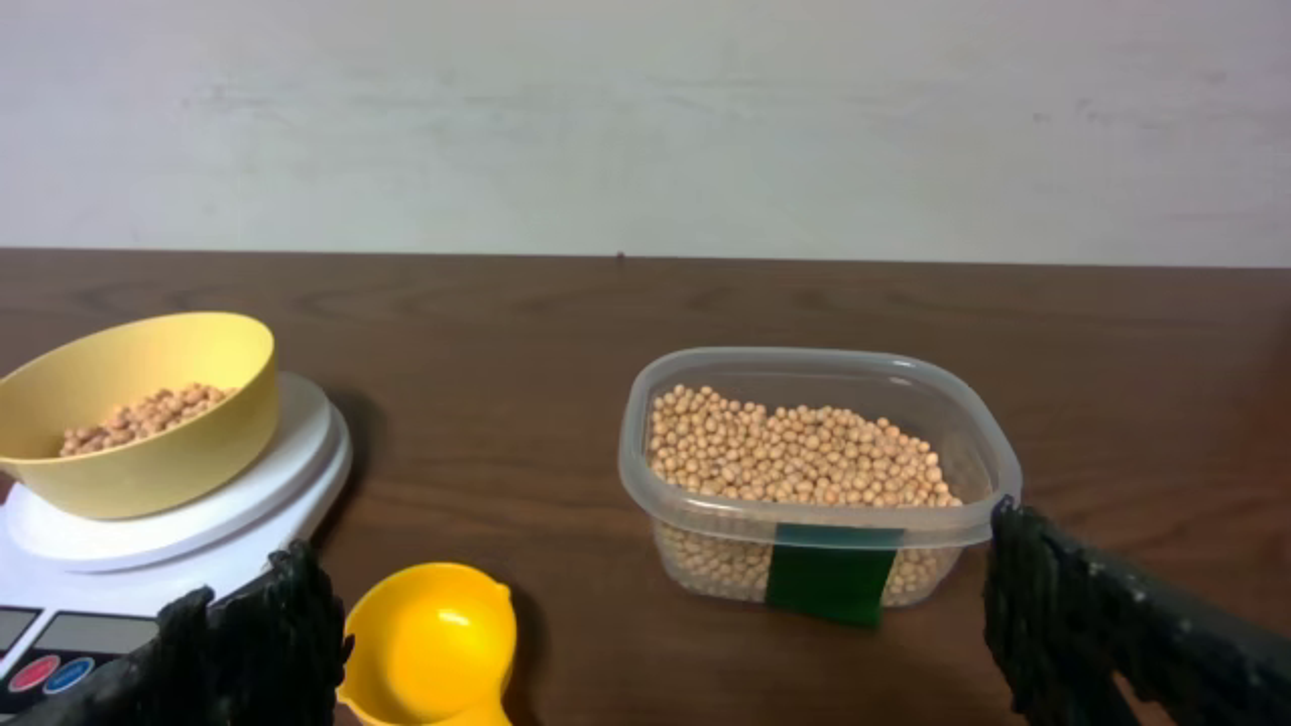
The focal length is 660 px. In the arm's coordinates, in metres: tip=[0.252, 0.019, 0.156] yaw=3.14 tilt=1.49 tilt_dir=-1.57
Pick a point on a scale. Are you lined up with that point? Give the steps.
Scale: at (91, 573)
Going straight down, the gripper lands: below the image
Offset right in the image ≈ -0.234 m
Offset up in the image ≈ 0.131 m
Image right, in the arm's axes = (cos(yaw), sin(yaw)) = (cos(3.14), sin(3.14)) = (-1.000, 0.002)
Image up, in the arm's axes = (-sin(yaw), cos(yaw)) = (-0.002, -1.000)
Move = offset right · image right + offset up · image up = -0.234 · (-1.000, 0.002) + 0.131 · (-0.002, -1.000) = (0.234, -0.131) m
Target = tip + move = (0.252, 0.019) + (0.234, -0.131) = (0.486, -0.112) m
Length of the move = √(0.234² + (-0.131)²) = 0.268 m
Lined up (within 0.02 m)? 0.268 ≥ 0.02, so no
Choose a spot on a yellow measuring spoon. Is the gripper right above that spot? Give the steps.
Yellow measuring spoon: at (432, 622)
Going straight down, the gripper lands: below the image
Offset right in the image ≈ -0.080 m
Offset up in the image ≈ 0.107 m
Image right, in the arm's axes = (cos(yaw), sin(yaw)) = (cos(3.14), sin(3.14)) = (-1.000, 0.002)
Image up, in the arm's axes = (-sin(yaw), cos(yaw)) = (-0.002, -1.000)
Move = offset right · image right + offset up · image up = -0.080 · (-1.000, 0.002) + 0.107 · (-0.002, -1.000) = (0.080, -0.107) m
Target = tip + move = (0.252, 0.019) + (0.080, -0.107) = (0.332, -0.088) m
Length of the move = √(0.080² + (-0.107)²) = 0.134 m
Lined up (within 0.02 m)? 0.134 ≥ 0.02, so no
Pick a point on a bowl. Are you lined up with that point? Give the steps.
Bowl: at (168, 351)
Going straight down, the gripper lands: below the image
Offset right in the image ≈ -0.248 m
Offset up in the image ≈ 0.232 m
Image right, in the arm's axes = (cos(yaw), sin(yaw)) = (cos(3.14), sin(3.14)) = (-1.000, 0.002)
Image up, in the arm's axes = (-sin(yaw), cos(yaw)) = (-0.002, -1.000)
Move = offset right · image right + offset up · image up = -0.248 · (-1.000, 0.002) + 0.232 · (-0.002, -1.000) = (0.248, -0.232) m
Target = tip + move = (0.252, 0.019) + (0.248, -0.232) = (0.500, -0.213) m
Length of the move = √(0.248² + (-0.232)²) = 0.340 m
Lined up (within 0.02 m)? 0.340 ≥ 0.02, so no
